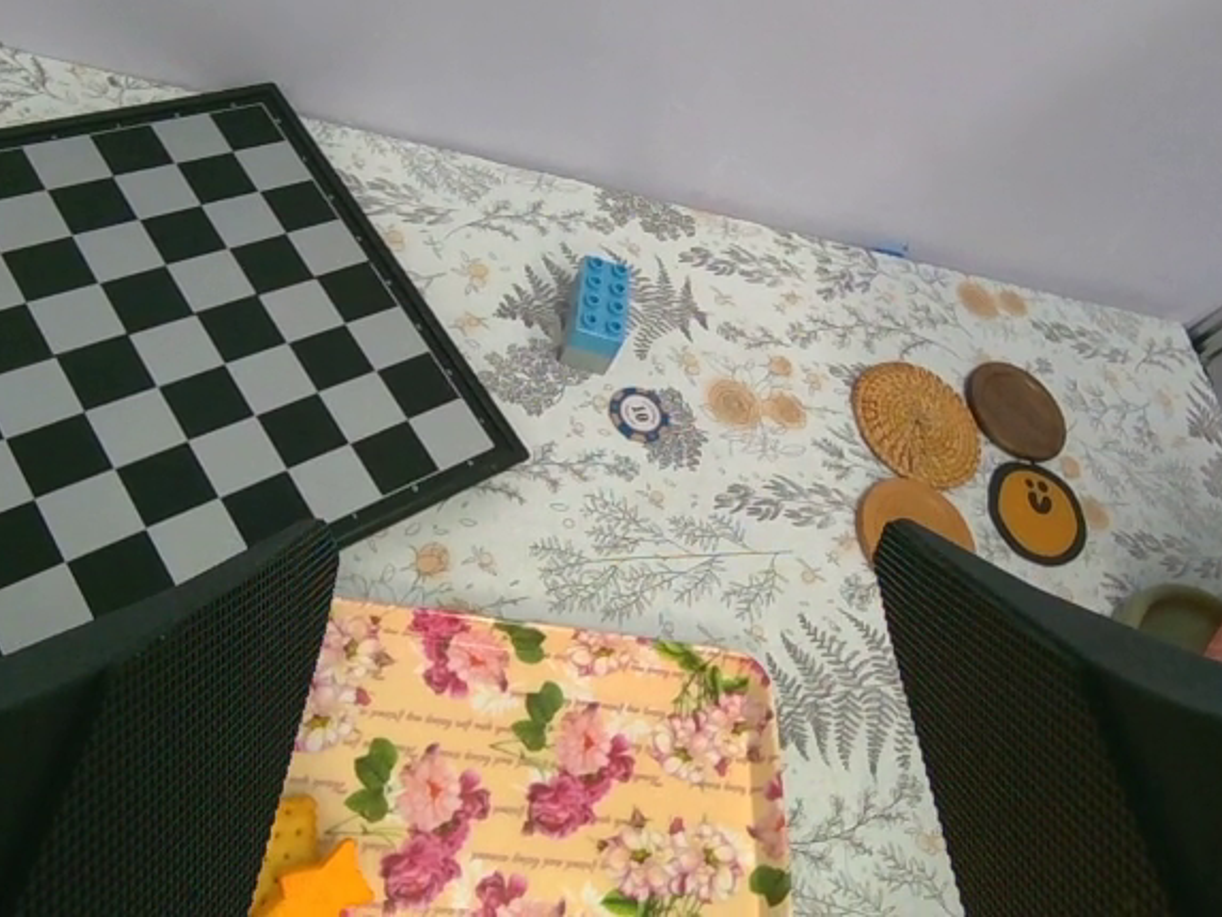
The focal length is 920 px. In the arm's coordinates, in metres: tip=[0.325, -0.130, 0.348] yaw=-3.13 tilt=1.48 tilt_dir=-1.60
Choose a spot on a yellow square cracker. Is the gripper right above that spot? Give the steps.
Yellow square cracker: at (295, 858)
Spot straight below the gripper: (357, 854)
Gap right in the picture ~ -0.027 m
Gap up in the picture ~ -0.004 m
Picture right, in the arm's axes = (cos(yaw), sin(yaw)) = (cos(-3.13), sin(-3.13)) = (-1.000, -0.012)
Picture up, in the arm's axes = (-sin(yaw), cos(yaw)) = (0.012, -1.000)
Move = gap right * picture right + gap up * picture up = -0.027 * (-1.000, -0.012) + (-0.004) * (0.012, -1.000) = (0.027, 0.004) m
Goal = tip + move = (0.325, -0.130) + (0.027, 0.004) = (0.352, -0.126) m
Length of the move = sqrt(0.027**2 + 0.004**2) = 0.027 m
Lined up (within 0.02 m)? 0.027 >= 0.02, so no
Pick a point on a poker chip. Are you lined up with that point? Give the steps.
Poker chip: at (634, 410)
Spot straight below the gripper: (357, 854)
Gap right in the picture ~ 0.132 m
Gap up in the picture ~ 0.270 m
Picture right, in the arm's axes = (cos(yaw), sin(yaw)) = (cos(-3.13), sin(-3.13)) = (-1.000, -0.012)
Picture up, in the arm's axes = (-sin(yaw), cos(yaw)) = (0.012, -1.000)
Move = gap right * picture right + gap up * picture up = 0.132 * (-1.000, -0.012) + 0.270 * (0.012, -1.000) = (-0.129, -0.272) m
Goal = tip + move = (0.325, -0.130) + (-0.129, -0.272) = (0.196, -0.402) m
Length of the move = sqrt((-0.129)**2 + (-0.272)**2) = 0.301 m
Lined up (within 0.02 m)? 0.301 >= 0.02, so no
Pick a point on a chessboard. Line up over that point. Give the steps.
Chessboard: at (94, 361)
Spot straight below the gripper: (357, 854)
Gap right in the picture ~ -0.168 m
Gap up in the picture ~ 0.218 m
Picture right, in the arm's axes = (cos(yaw), sin(yaw)) = (cos(-3.13), sin(-3.13)) = (-1.000, -0.012)
Picture up, in the arm's axes = (-sin(yaw), cos(yaw)) = (0.012, -1.000)
Move = gap right * picture right + gap up * picture up = -0.168 * (-1.000, -0.012) + 0.218 * (0.012, -1.000) = (0.171, -0.216) m
Goal = tip + move = (0.325, -0.130) + (0.171, -0.216) = (0.496, -0.346) m
Length of the move = sqrt(0.171**2 + (-0.216)**2) = 0.275 m
Lined up before the move (within 0.02 m)? 0.275 >= 0.02, so no
